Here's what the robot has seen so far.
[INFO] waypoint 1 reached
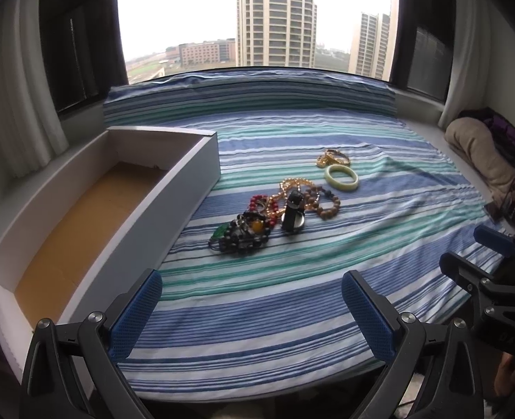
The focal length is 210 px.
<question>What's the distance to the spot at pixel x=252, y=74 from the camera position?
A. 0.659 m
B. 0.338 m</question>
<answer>A</answer>
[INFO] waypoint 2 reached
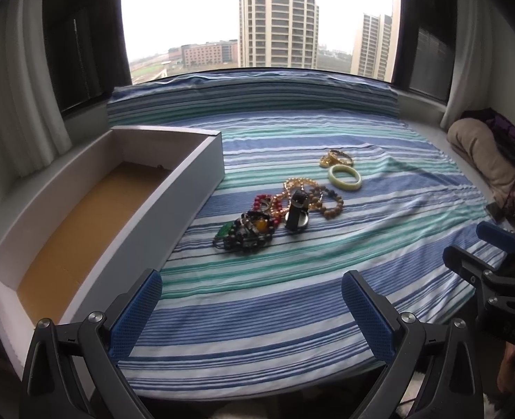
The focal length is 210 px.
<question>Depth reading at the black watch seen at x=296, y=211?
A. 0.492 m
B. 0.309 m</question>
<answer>B</answer>
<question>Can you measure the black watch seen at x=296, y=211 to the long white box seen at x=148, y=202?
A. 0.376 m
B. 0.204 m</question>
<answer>B</answer>
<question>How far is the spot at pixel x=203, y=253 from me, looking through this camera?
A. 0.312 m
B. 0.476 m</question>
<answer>A</answer>
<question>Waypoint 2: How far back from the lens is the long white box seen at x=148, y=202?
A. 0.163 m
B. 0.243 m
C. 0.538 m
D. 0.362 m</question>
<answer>B</answer>
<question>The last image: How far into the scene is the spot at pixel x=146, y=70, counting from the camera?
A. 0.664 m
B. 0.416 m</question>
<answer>A</answer>
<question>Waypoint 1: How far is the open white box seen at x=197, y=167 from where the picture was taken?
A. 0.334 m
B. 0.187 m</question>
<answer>A</answer>
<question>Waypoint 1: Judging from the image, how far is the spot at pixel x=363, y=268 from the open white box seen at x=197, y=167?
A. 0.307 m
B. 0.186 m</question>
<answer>A</answer>
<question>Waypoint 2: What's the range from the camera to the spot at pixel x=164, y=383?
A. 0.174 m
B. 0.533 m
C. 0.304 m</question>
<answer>A</answer>
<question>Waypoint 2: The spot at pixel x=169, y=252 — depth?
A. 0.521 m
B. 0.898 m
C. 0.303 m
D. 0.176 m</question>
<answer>C</answer>
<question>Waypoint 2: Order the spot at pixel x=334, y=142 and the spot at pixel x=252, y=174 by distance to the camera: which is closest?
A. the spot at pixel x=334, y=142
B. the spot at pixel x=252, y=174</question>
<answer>B</answer>
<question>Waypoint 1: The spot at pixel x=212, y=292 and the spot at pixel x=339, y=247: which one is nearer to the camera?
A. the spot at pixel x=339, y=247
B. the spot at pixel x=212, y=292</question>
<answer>B</answer>
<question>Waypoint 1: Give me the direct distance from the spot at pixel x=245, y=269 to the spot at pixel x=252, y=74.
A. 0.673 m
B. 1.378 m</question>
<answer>A</answer>
